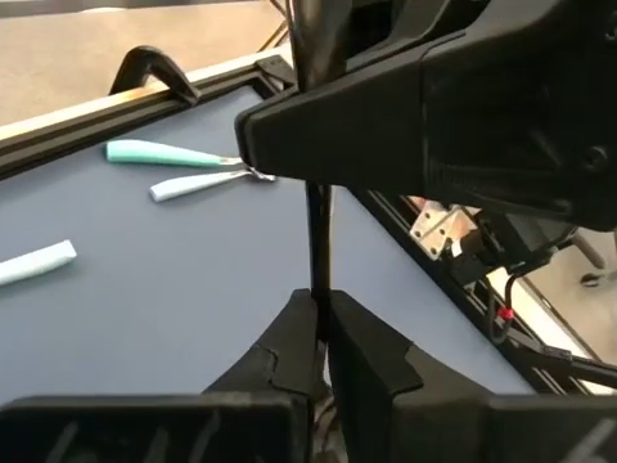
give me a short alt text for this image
black robot gripper above a grey-blue table with a few pale-handled utensils on it.
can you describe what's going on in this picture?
a black robot gripper is reaching over a grey-blue table, seen from up close. a few utensil-like items with teal and whitish handles are lying on the surface. there's a dark frame around the table edge, with a black clamp at the top left and some cables and hardware on the right.
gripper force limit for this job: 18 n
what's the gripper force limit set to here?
the gripper force limit is 18 n.
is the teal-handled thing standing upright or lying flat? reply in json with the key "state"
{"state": "lying flat"}
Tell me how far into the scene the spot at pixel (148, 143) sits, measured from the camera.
37.2 cm
